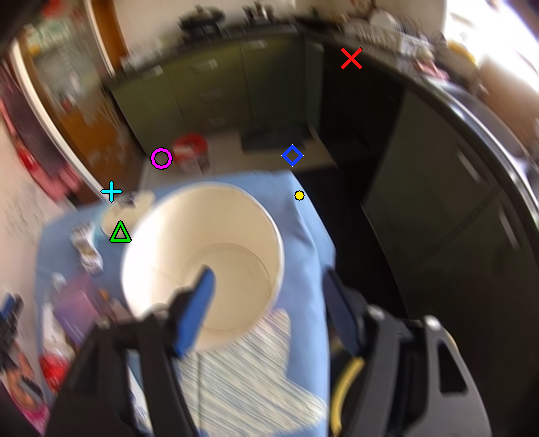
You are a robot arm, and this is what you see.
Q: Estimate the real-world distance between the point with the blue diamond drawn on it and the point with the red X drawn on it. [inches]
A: 31.3
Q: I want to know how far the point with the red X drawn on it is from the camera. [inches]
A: 24.3
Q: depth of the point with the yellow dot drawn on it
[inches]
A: 10.6
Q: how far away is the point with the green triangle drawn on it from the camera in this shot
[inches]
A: 10.6
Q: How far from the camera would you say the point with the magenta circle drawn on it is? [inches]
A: 57.0
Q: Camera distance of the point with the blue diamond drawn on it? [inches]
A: 53.1
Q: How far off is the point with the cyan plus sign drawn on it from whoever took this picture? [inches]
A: 36.3
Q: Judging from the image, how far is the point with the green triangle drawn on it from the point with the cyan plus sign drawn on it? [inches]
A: 37.0
